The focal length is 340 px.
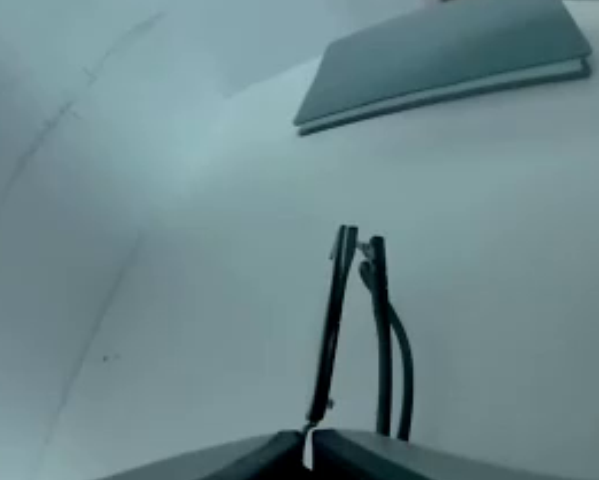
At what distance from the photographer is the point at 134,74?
342 mm

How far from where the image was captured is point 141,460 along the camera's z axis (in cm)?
17.6

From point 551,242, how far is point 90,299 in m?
0.343

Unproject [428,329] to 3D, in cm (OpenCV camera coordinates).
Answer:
(5.8, 4.0, 14.8)

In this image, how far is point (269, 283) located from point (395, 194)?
94 mm

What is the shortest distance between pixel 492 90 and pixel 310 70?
22.5 centimetres

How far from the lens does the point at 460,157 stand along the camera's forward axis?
0.642 ft

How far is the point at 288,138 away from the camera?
305 mm

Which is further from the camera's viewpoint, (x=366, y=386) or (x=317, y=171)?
(x=317, y=171)

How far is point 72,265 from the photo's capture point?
10.82 inches

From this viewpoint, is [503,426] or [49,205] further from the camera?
[49,205]

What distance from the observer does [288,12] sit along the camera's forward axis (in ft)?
2.040

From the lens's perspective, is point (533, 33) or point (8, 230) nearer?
point (533, 33)

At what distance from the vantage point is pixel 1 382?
0.694ft

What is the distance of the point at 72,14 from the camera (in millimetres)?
283

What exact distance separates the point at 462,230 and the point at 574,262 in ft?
0.184

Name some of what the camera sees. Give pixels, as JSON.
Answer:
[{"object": "glasses", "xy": [384, 334]}]

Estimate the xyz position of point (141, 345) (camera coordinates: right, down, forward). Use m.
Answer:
(-0.118, 0.078, 0.237)
